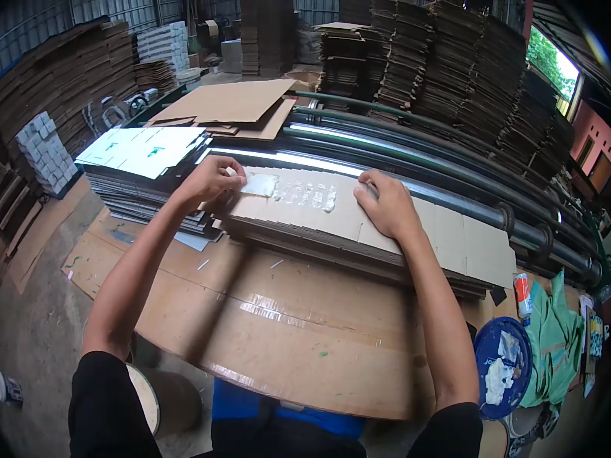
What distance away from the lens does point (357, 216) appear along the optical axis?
1.300 ft

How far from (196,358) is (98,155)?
604mm

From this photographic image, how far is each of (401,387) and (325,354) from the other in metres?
0.196

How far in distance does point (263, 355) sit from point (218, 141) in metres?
0.626

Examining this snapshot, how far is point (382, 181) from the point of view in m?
0.378

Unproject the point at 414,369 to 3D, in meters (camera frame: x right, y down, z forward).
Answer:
(0.251, 0.310, 0.415)

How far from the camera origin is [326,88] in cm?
111.3

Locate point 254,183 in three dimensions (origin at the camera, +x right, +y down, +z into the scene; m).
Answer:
(-0.100, -0.090, 0.447)

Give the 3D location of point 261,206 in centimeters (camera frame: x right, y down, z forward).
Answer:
(-8.0, -4.2, 42.2)

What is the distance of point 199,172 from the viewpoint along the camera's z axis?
36.0 cm

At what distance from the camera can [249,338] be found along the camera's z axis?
0.448 metres

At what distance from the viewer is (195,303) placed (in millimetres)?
482

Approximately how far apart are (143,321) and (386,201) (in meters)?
0.594

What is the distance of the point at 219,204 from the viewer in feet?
1.452

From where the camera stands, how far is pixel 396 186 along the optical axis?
0.368 metres

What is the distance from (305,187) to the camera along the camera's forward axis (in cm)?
44.1
